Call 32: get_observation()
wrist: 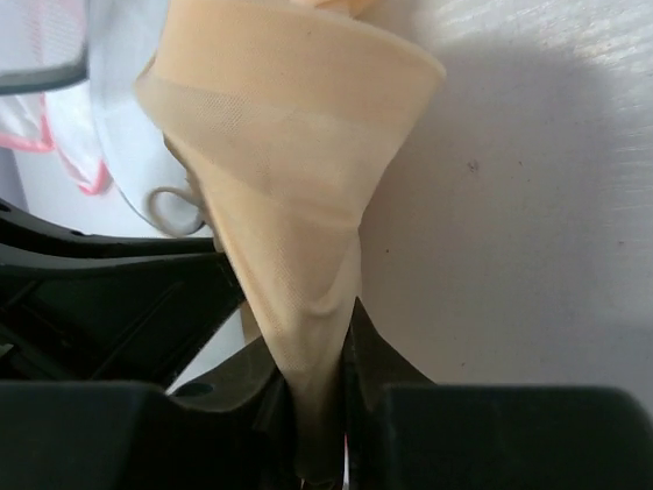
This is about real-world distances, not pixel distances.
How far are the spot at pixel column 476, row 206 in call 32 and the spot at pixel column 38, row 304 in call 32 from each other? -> Roughly 0.155 m.
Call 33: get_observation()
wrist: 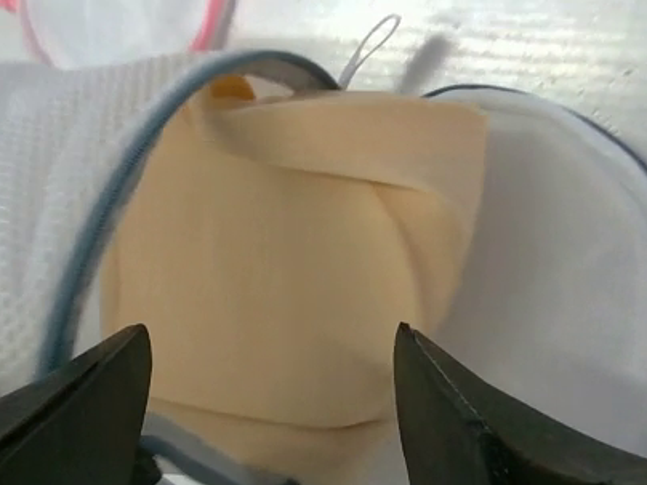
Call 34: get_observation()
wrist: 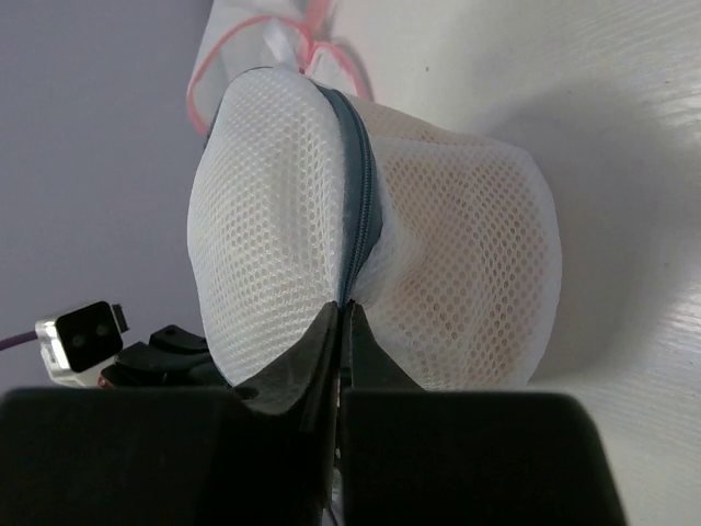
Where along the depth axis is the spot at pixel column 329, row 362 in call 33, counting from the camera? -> Roughly 0.187 m.
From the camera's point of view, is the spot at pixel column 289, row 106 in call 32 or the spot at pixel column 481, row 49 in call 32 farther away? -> The spot at pixel column 481, row 49 in call 32.
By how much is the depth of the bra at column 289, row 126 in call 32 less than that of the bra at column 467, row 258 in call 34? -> 0.068 m.
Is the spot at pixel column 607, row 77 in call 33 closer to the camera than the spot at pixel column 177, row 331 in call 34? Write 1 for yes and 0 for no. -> 1
